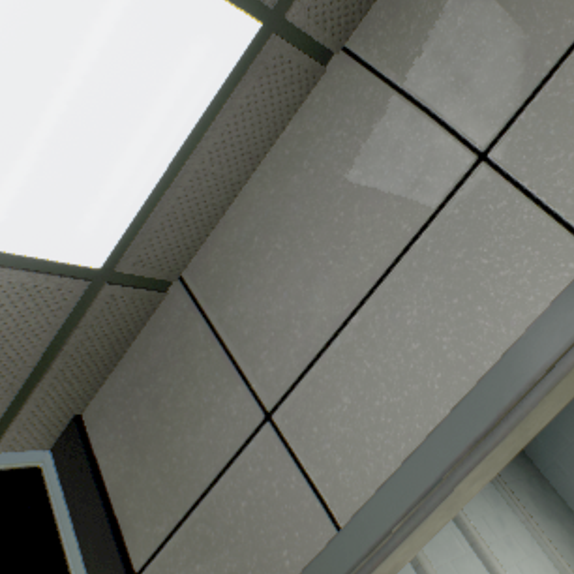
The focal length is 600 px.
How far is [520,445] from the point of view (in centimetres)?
145

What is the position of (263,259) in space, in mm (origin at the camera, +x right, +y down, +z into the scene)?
(-58, -93, 2003)

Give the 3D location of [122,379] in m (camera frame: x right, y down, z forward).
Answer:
(-0.58, 0.34, 2.45)

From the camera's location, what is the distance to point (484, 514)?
12.5ft

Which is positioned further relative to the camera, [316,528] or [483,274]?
[316,528]

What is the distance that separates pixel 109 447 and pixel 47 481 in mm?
315

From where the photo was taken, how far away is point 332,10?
178 centimetres

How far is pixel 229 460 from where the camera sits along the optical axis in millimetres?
1970

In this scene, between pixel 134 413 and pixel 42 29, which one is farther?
pixel 134 413

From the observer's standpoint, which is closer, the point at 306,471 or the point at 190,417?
the point at 306,471

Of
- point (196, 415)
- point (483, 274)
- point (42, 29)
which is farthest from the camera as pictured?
point (196, 415)

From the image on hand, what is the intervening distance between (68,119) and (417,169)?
94cm

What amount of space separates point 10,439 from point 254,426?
1094 millimetres

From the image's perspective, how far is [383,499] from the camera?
1.51 meters

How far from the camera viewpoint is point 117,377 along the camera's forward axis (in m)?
2.48

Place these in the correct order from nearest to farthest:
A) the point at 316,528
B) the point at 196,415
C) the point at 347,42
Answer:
the point at 316,528 < the point at 347,42 < the point at 196,415

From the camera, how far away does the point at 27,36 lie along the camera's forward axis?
59.8 inches

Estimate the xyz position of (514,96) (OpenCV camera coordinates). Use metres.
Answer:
(0.58, -0.49, 1.43)

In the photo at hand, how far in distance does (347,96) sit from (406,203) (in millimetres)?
448

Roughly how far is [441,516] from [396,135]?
104cm

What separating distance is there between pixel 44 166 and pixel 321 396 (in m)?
0.99

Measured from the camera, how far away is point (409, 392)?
1.53 m

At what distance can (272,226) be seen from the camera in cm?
200
